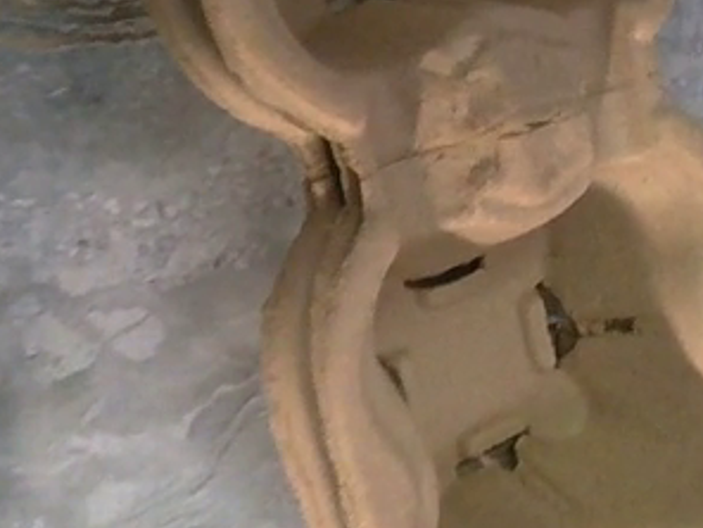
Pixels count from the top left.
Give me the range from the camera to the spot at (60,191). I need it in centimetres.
19.8 centimetres
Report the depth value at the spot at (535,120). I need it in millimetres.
171 millimetres
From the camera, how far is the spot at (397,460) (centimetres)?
16.4 centimetres
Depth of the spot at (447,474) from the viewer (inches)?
8.6 inches
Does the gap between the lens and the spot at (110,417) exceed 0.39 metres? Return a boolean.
False
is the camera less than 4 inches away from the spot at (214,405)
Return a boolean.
False
